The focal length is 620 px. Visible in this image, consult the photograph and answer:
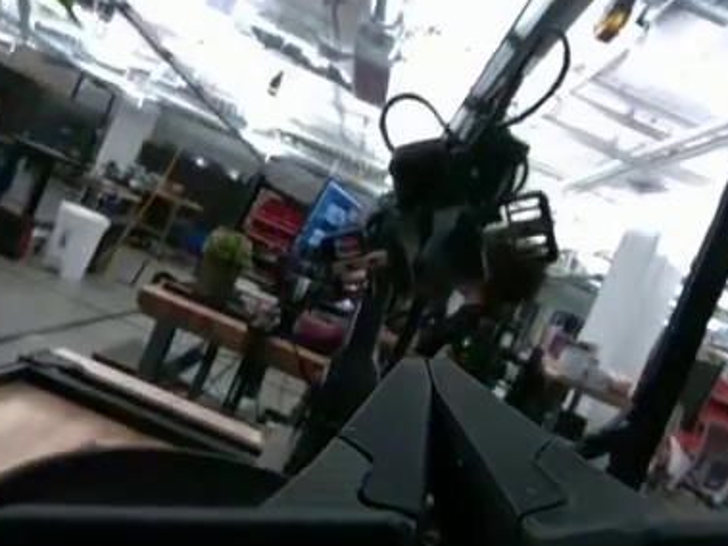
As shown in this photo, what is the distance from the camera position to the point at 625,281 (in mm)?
4108

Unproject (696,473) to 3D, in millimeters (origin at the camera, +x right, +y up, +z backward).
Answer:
(2215, -1338, -4056)

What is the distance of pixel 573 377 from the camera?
133.82 inches

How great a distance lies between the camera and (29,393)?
2.250ft

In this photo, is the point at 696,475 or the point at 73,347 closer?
the point at 73,347

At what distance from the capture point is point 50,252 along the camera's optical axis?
4205 millimetres

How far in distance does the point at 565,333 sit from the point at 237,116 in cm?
283.4

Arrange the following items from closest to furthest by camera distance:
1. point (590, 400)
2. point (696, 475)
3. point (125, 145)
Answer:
point (590, 400) → point (696, 475) → point (125, 145)

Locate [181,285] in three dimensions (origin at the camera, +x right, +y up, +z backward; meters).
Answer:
(-0.527, -0.036, -1.810)

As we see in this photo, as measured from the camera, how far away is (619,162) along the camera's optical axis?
4139 mm

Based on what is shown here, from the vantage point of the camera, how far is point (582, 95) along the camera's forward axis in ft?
12.452

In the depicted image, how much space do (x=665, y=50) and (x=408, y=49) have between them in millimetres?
1522

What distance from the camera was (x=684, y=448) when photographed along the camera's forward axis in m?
4.181

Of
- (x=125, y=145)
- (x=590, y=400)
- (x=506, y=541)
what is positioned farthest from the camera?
(x=125, y=145)

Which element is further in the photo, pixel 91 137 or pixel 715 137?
pixel 91 137

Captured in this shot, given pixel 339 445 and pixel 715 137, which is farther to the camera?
pixel 715 137

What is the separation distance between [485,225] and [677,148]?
3.815 m

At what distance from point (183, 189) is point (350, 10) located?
177.8 centimetres

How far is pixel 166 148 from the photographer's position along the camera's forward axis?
4.677 m

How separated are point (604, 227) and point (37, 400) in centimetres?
451.8

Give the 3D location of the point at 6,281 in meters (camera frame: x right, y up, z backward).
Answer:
(-2.156, -0.053, -3.777)

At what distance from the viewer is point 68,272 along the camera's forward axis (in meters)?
4.340

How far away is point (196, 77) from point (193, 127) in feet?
1.204
